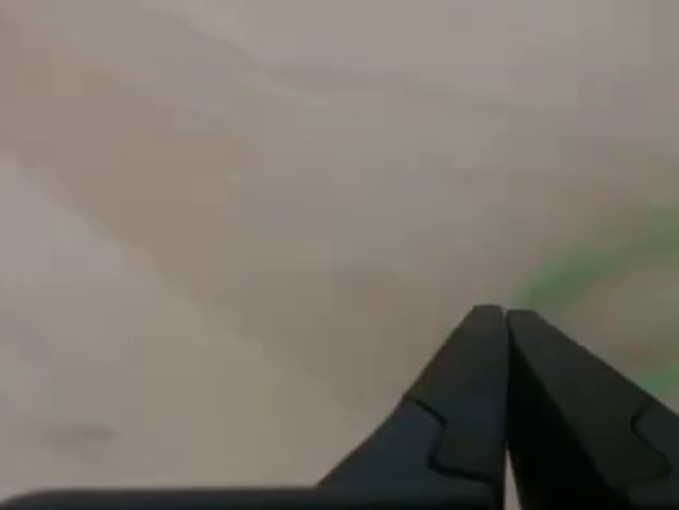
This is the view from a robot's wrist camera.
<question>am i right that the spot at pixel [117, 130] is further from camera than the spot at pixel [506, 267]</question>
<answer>Yep.</answer>
